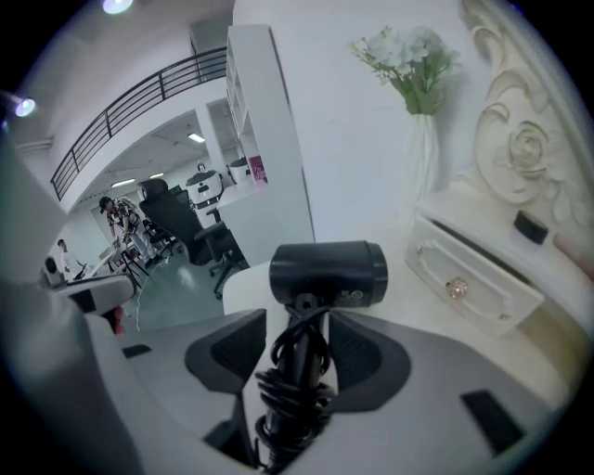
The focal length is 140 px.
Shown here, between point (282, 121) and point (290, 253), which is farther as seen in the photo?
point (282, 121)

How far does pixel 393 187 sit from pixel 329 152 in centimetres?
33.8

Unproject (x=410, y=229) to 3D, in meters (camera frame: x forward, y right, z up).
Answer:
(0.237, 0.225, 0.020)

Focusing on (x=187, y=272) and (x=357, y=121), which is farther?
(x=187, y=272)

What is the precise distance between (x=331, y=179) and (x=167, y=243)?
130.42 inches

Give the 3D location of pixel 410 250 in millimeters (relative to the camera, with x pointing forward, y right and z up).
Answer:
(166, 158, -15)

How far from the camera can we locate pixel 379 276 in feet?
0.37

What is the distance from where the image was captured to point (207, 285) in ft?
4.57

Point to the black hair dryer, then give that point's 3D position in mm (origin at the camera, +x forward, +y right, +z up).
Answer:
(328,272), at (133, 29, -32)

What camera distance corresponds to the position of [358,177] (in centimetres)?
44.0

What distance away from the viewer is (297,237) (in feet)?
3.66

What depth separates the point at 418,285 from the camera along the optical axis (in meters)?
0.15

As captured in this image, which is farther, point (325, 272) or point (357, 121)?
point (357, 121)

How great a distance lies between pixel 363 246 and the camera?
0.14 metres

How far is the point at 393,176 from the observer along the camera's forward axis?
30.8cm

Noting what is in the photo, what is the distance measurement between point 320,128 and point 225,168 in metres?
2.42

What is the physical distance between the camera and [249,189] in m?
1.00

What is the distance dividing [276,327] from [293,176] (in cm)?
90.2
